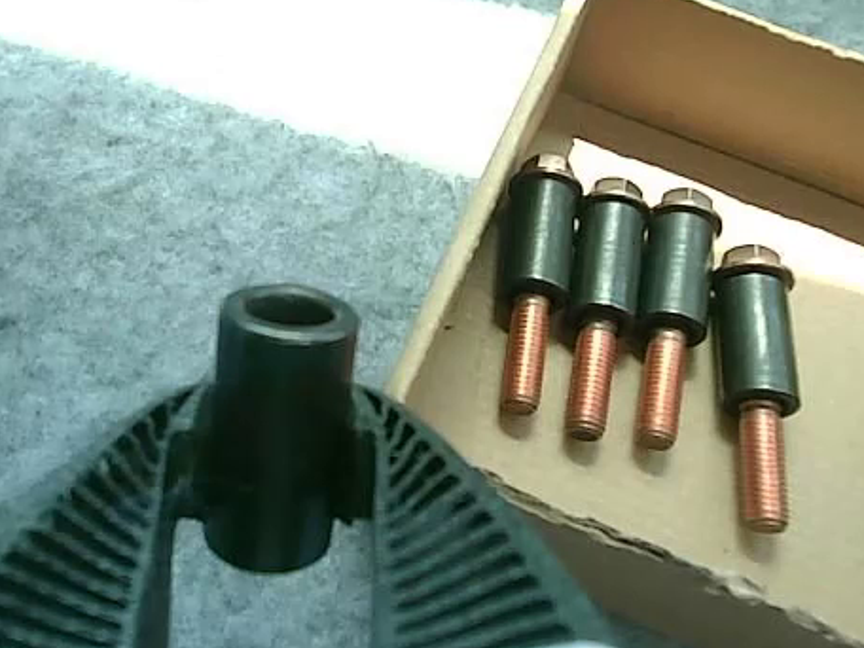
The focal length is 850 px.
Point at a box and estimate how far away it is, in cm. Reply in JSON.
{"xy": [698, 55], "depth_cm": 24.9}
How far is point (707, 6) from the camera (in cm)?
23.7
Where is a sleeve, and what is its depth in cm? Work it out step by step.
Pixel: (285, 347)
Opposite edges: (263, 573), (290, 284)
Span in the image = sqrt((290 - 263)^2 + (573 - 284)^2) = 290 px
Real span ≈ 4.0 cm
Depth = focal length * real span / span in the image = 850 * 4.0 / 290 = 11.7 cm
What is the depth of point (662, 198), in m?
0.241
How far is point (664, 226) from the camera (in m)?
0.234
